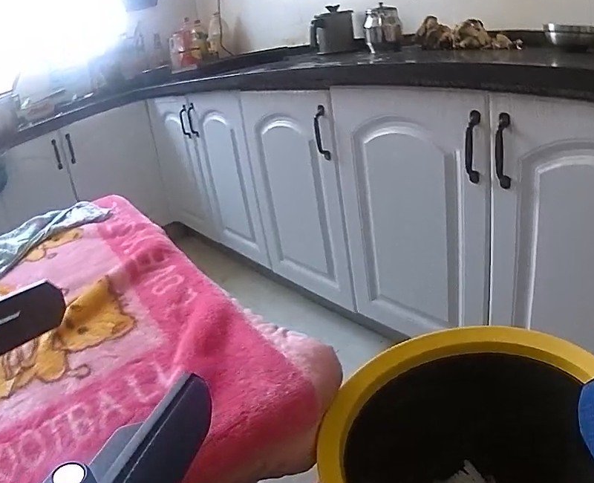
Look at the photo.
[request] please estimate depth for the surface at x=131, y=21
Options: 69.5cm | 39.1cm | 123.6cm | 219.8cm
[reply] 219.8cm
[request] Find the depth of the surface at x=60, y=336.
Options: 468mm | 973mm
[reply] 468mm
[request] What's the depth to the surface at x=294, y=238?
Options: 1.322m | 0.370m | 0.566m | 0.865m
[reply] 1.322m
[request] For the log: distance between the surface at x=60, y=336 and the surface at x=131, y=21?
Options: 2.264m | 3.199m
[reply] 2.264m
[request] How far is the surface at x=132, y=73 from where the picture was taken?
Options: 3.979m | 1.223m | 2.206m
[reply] 2.206m
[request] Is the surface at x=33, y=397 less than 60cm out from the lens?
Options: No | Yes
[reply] Yes
